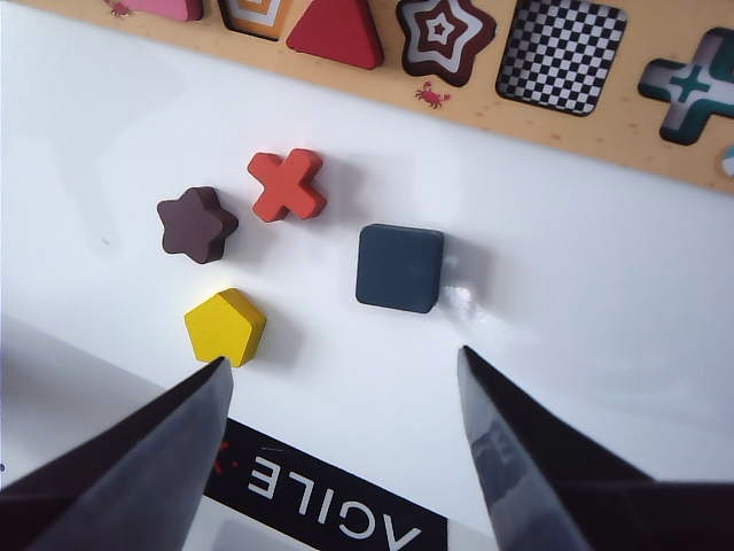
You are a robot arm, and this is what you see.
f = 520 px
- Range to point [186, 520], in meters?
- 0.094 meters
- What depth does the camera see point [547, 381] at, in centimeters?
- 21.8 centimeters
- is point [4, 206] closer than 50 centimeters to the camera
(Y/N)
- Y
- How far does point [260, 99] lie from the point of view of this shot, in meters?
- 0.217 meters
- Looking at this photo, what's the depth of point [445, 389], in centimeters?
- 23.0 centimeters
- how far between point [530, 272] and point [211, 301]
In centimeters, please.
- 13.7 centimeters
